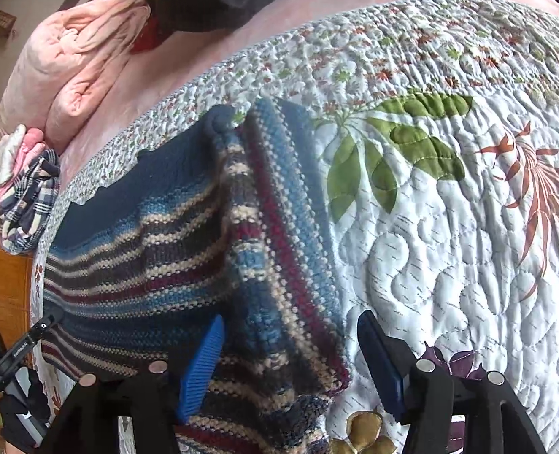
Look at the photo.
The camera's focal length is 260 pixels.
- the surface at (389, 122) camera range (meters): 0.150
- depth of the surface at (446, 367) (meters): 0.098
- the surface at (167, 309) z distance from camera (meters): 0.156
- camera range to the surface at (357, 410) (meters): 0.112
